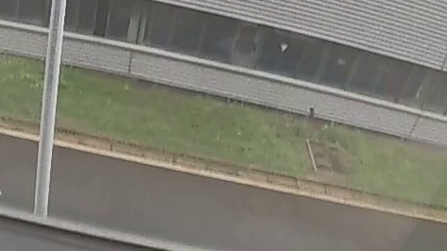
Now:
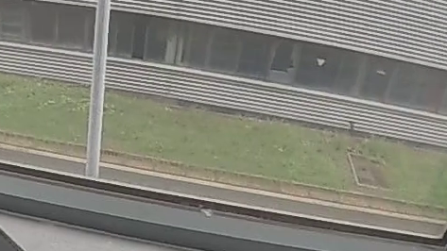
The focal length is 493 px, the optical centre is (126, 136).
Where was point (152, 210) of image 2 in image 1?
out of view
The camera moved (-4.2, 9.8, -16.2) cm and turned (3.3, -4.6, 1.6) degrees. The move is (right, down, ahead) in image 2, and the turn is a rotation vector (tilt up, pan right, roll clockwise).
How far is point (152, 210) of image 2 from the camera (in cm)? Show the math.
Match in image 1: out of view, so can't triangulate
Estimated depth ≈ 93.0 cm
